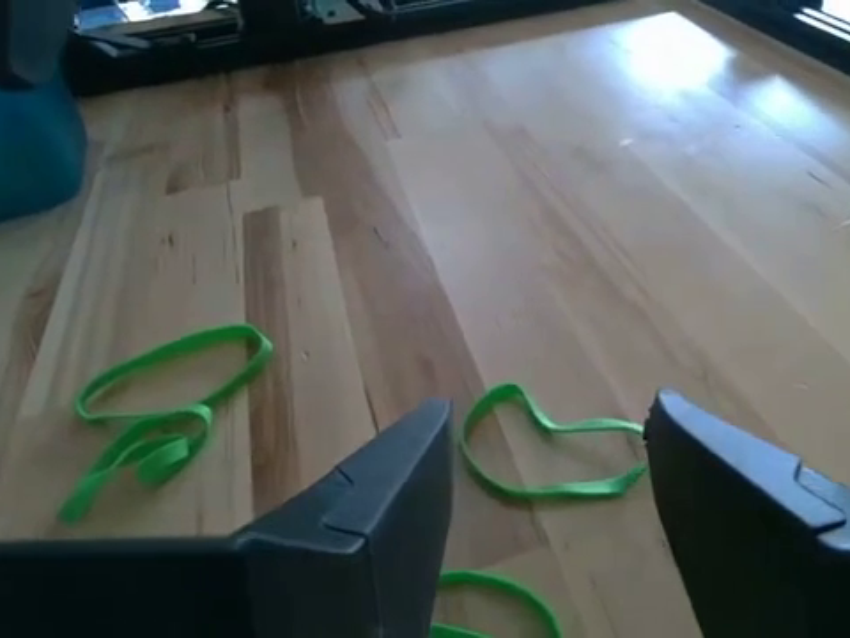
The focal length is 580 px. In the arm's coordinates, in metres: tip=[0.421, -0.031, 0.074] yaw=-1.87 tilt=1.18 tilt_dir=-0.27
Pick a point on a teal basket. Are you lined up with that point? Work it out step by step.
Teal basket: at (6, 139)
Spot straight below the gripper: (560, 593)
Gap right in the picture ~ -0.274 m
Gap up in the picture ~ 0.214 m
Picture right, in the arm's axes = (cos(yaw), sin(yaw)) = (cos(-1.87), sin(-1.87)) = (-0.295, -0.956)
Picture up, in the arm's axes = (-sin(yaw), cos(yaw)) = (0.956, -0.295)
Move = gap right * picture right + gap up * picture up = -0.274 * (-0.295, -0.956) + 0.214 * (0.956, -0.295) = (0.285, 0.199) m
New position = tip + move = (0.421, -0.031) + (0.285, 0.199) = (0.706, 0.168) m
Length of the move = sqrt(0.285**2 + 0.199**2) = 0.348 m
Lined up (within 0.02 m)? 0.348 >= 0.02, so no
